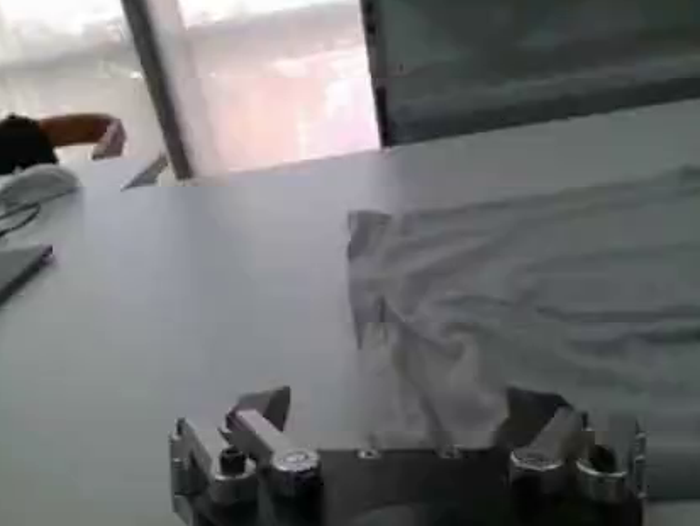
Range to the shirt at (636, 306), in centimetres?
31.3
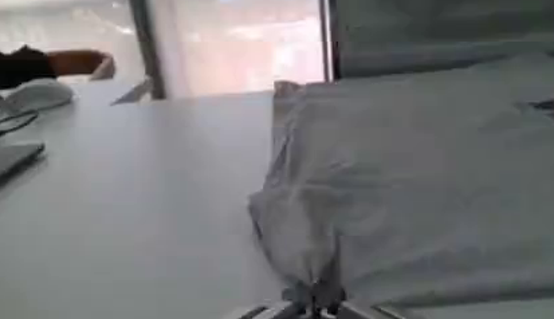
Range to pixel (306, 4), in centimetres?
166.5
